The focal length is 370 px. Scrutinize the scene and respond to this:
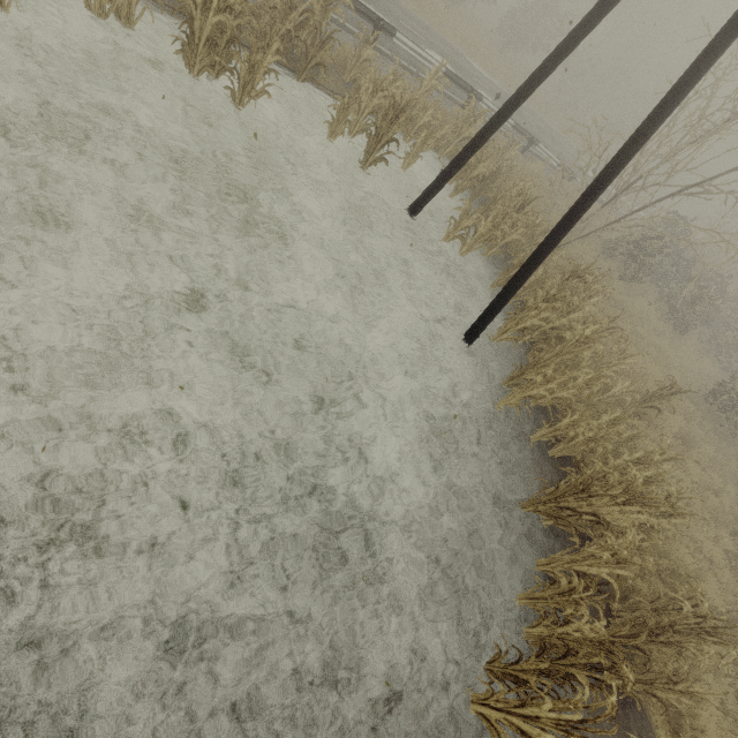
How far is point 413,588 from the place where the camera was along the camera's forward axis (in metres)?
4.88

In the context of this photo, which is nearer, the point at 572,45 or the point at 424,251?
the point at 572,45

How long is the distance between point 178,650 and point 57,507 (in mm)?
1717

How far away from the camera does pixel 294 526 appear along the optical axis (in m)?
4.44

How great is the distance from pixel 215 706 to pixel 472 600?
3.48 meters

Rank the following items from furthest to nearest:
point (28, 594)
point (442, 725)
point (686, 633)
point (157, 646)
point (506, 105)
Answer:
point (506, 105), point (686, 633), point (442, 725), point (157, 646), point (28, 594)

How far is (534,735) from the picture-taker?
3.76 metres

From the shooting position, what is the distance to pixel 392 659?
433 centimetres

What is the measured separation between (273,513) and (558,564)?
449 cm

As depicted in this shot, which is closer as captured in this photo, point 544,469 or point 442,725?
point 442,725

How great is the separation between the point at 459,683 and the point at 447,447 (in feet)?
10.3

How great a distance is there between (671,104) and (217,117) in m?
7.65

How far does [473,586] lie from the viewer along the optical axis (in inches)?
213

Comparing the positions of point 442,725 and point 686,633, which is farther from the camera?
point 686,633

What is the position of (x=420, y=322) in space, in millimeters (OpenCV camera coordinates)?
(1072, -975, 7707)

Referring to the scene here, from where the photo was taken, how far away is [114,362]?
4.22 m

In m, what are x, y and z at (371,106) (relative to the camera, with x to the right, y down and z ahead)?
(0.07, -6.27, 8.82)

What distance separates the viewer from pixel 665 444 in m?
7.55

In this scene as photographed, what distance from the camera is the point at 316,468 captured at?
494cm

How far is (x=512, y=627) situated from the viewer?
5430 mm

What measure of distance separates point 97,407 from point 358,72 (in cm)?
1086

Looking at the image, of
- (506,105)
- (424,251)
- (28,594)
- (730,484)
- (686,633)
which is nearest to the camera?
(28,594)
